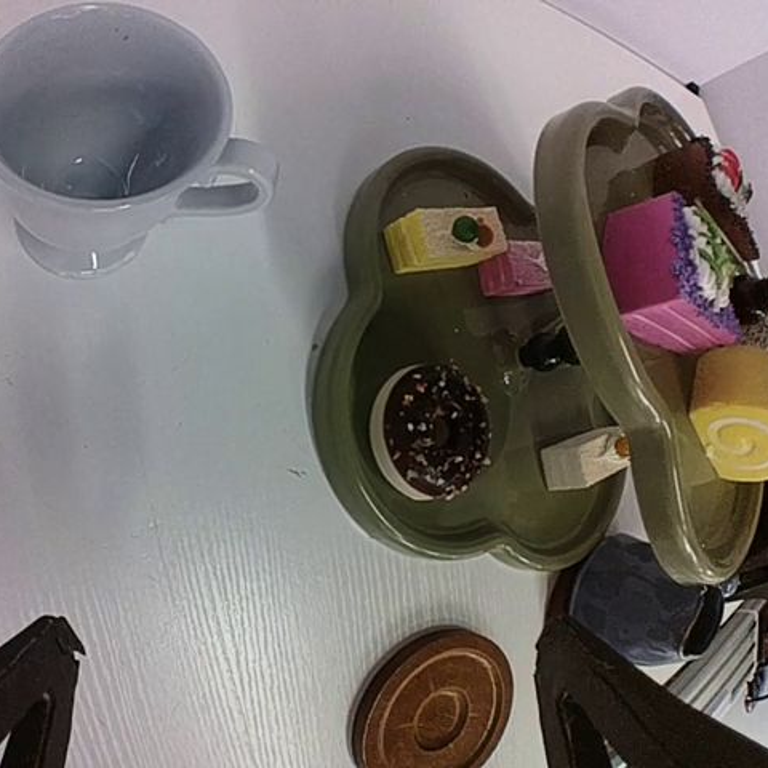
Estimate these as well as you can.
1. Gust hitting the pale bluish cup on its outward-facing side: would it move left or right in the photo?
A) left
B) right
B)
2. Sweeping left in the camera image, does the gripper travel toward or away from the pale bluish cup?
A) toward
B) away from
A)
